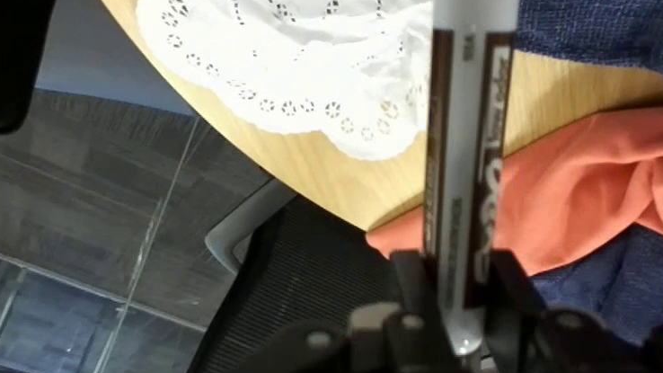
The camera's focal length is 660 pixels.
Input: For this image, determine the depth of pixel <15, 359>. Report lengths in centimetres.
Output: ~429.4 centimetres
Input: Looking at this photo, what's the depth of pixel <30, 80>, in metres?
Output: ~0.561 metres
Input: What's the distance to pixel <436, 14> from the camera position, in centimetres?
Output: ~13.6 centimetres
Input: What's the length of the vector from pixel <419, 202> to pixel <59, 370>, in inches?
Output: ~171.2 inches
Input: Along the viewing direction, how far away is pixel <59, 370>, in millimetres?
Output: ~4325 millimetres
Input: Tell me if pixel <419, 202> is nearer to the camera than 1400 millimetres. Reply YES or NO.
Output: YES
